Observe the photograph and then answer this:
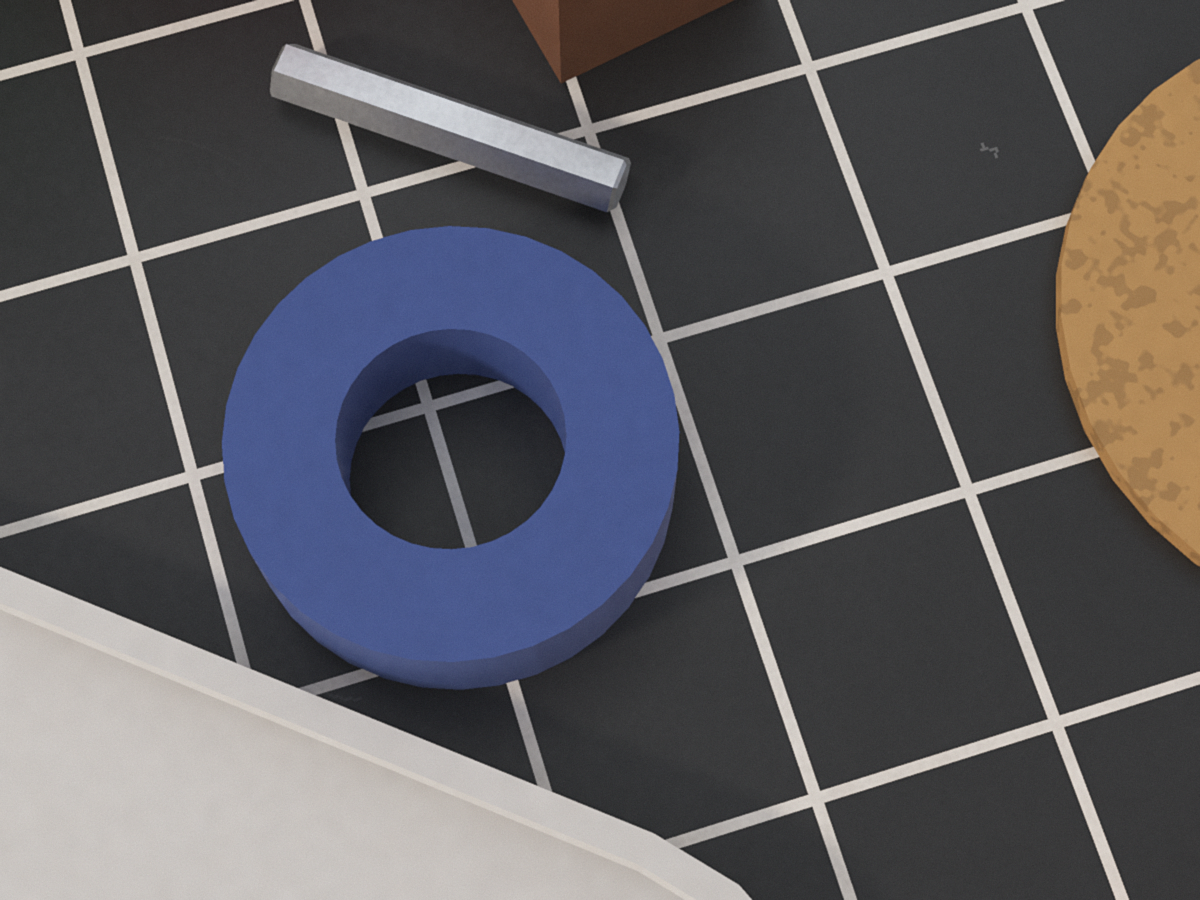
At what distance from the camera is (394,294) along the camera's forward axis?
312 mm

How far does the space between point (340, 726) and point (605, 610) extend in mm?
40

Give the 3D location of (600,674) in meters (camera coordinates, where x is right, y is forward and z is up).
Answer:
(0.000, 0.315, -0.032)

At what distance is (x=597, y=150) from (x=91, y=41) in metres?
0.082

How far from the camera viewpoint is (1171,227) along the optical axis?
0.331 metres

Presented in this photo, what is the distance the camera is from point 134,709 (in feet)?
1.017

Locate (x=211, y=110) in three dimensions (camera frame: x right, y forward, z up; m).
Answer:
(-0.060, 0.341, 0.052)

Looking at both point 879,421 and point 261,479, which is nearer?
point 261,479

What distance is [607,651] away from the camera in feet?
1.036

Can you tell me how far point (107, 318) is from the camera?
0.331m

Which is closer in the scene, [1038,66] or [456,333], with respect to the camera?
[456,333]

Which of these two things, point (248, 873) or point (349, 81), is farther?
point (349, 81)

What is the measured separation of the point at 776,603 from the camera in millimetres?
318

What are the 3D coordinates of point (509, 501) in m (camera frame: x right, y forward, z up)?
(-0.013, 0.322, -0.008)

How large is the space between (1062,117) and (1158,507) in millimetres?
65

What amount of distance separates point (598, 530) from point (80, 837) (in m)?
0.083

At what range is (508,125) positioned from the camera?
1.087 ft

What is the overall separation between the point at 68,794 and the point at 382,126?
10.9cm

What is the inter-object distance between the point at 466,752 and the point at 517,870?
19mm

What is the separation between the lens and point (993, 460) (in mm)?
324

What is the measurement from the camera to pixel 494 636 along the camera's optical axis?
0.297m
